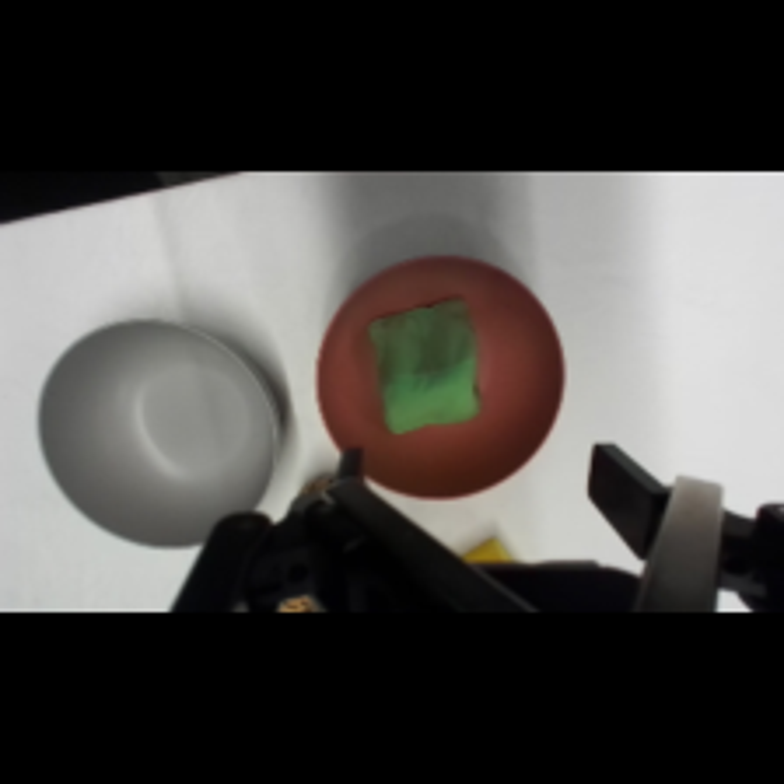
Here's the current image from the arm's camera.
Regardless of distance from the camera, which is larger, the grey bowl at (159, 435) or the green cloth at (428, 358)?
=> The grey bowl
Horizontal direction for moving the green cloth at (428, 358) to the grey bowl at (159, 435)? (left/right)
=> Left
